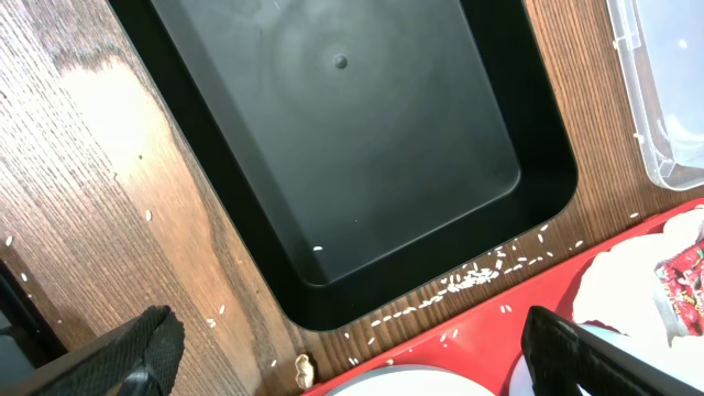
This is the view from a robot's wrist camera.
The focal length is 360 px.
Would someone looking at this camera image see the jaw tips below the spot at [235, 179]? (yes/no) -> Yes
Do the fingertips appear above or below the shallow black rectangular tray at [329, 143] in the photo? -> Below
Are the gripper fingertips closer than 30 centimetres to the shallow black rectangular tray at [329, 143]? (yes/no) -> Yes
